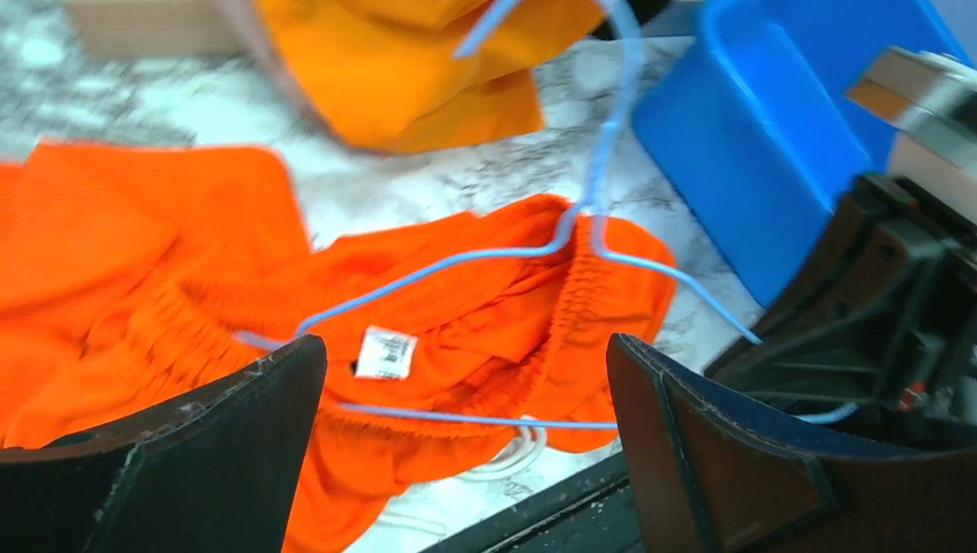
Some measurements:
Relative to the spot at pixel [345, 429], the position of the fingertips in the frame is higher.
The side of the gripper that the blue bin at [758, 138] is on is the right.
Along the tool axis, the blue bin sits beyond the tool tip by 0.25 m.
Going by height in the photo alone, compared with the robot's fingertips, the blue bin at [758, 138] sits higher.
